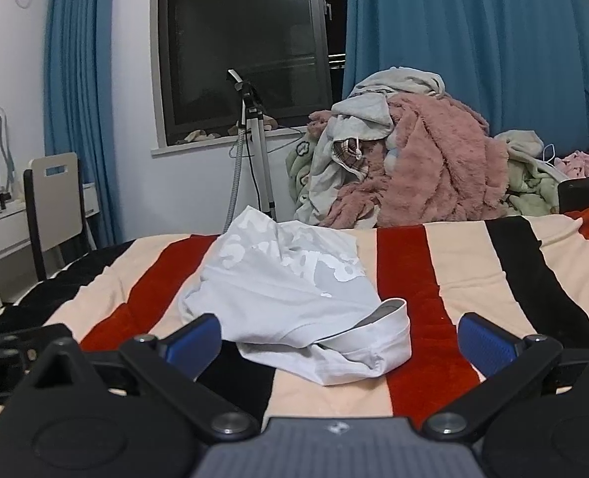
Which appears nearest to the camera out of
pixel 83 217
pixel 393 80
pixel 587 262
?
pixel 587 262

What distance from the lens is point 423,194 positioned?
107.3 cm

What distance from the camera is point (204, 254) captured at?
0.67m

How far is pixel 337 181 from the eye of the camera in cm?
131.5

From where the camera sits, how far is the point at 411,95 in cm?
117.2

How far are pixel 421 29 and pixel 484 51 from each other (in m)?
0.32

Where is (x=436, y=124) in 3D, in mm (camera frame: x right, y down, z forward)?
(459, -380, 1113)

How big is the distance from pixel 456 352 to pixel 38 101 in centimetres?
234.5

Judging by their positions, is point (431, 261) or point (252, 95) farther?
point (252, 95)

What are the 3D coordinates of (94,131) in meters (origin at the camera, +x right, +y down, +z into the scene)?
(-1.123, -0.574, 1.768)

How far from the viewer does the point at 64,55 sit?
1.63 metres

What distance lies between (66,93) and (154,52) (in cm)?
57.4

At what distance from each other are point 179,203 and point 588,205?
185.4 cm

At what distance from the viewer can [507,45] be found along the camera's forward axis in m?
1.38

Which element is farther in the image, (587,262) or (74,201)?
(74,201)

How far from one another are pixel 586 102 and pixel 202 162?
81.56 inches

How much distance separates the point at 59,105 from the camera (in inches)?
67.31

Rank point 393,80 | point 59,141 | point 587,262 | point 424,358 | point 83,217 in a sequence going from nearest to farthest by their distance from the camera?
point 424,358, point 587,262, point 393,80, point 83,217, point 59,141

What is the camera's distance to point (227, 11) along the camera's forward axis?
170.0 centimetres

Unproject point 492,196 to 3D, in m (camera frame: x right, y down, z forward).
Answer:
(0.654, -0.141, 1.096)

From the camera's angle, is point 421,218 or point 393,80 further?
point 393,80

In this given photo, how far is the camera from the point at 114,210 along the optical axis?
1.93 metres

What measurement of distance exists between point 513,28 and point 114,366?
1984 millimetres
